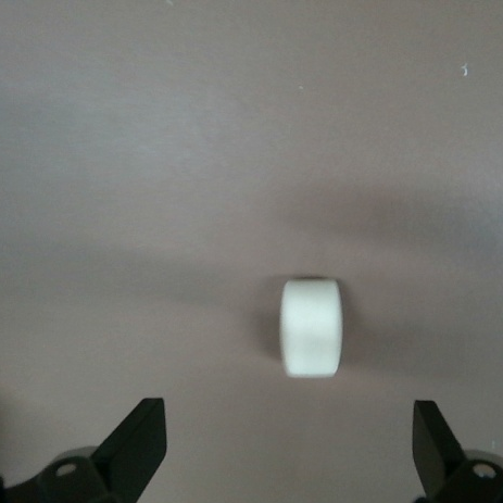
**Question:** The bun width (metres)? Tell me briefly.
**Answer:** Roughly 0.038 metres.

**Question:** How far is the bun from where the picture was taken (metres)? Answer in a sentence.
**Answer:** I'd estimate 0.250 metres.

